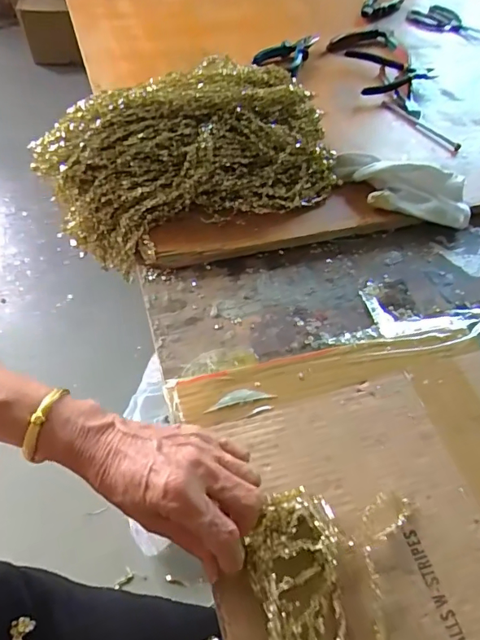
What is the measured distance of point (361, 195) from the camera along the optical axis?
561 millimetres

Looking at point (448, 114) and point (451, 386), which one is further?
point (448, 114)

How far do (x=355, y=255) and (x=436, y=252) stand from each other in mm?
95

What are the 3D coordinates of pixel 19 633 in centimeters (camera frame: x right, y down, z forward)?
(-15.2, 21.6, 33.1)

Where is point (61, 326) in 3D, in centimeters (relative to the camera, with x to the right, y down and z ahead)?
(-44.5, 1.7, 119.6)

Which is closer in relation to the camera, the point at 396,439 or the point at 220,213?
the point at 396,439

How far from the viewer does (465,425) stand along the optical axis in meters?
0.405

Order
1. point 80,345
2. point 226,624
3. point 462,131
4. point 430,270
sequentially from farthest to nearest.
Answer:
point 80,345, point 462,131, point 430,270, point 226,624

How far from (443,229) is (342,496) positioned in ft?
1.148

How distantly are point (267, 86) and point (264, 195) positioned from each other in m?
0.130

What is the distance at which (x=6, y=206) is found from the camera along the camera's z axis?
139.8cm

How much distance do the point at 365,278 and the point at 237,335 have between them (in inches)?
6.25

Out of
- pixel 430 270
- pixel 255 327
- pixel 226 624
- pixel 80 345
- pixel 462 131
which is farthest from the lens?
pixel 80 345

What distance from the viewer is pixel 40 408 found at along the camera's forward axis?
31.7cm

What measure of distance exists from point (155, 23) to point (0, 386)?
754 mm

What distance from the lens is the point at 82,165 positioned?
19.34 inches

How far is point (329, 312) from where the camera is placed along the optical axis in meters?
0.477

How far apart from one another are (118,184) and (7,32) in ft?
5.865

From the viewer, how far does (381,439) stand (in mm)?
395

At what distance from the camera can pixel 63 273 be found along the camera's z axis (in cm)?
123.0

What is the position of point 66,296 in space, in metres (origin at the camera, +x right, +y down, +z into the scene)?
(-0.434, -0.058, 1.198)

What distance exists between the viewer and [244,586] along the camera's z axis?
0.321 metres

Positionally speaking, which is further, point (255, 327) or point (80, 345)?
point (80, 345)
